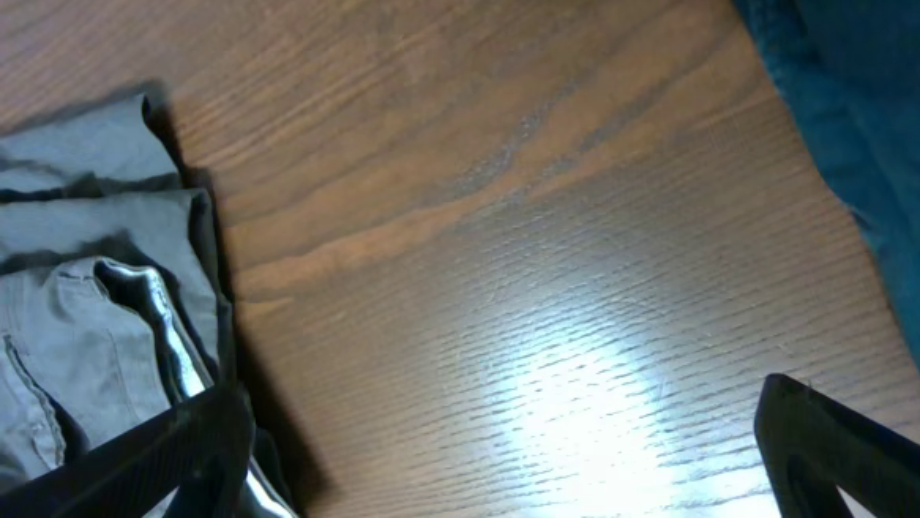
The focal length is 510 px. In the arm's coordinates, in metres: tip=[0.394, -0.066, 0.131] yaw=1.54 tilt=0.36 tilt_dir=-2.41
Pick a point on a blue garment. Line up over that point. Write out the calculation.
Blue garment: at (878, 26)
Going straight down, the gripper lands at: (581, 258)
Error right in the picture ≈ 0.098 m
Error up in the picture ≈ 0.090 m
Picture right, in the arm's axes = (cos(yaw), sin(yaw)) = (cos(1.54), sin(1.54)) = (0.031, 1.000)
Picture up, in the arm's axes = (-sin(yaw), cos(yaw)) = (-1.000, 0.031)
Move = error right × picture right + error up × picture up = 0.098 × (0.031, 1.000) + 0.090 × (-1.000, 0.031) = (-0.087, 0.101) m
Goal = tip + move = (0.394, -0.066) + (-0.087, 0.101) = (0.307, 0.035) m
Distance to move = √((-0.087)² + 0.101²) = 0.133 m
Lined up already (within 0.02 m)? 0.133 ≥ 0.02, so no
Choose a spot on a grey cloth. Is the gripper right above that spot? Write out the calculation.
Grey cloth: at (117, 346)
Going straight down, the gripper lands at: (581, 258)
Error right in the picture ≈ -0.257 m
Error up in the picture ≈ -0.064 m
Picture right, in the arm's axes = (cos(yaw), sin(yaw)) = (cos(1.54), sin(1.54)) = (0.031, 1.000)
Picture up, in the arm's axes = (-sin(yaw), cos(yaw)) = (-1.000, 0.031)
Move = error right × picture right + error up × picture up = -0.257 × (0.031, 1.000) + (-0.064) × (-1.000, 0.031) = (0.056, -0.259) m
Goal = tip + move = (0.394, -0.066) + (0.056, -0.259) = (0.450, -0.325) m
Distance to move = √(0.056² + (-0.259)²) = 0.265 m
Lined up (within 0.02 m)? 0.265 ≥ 0.02, so no
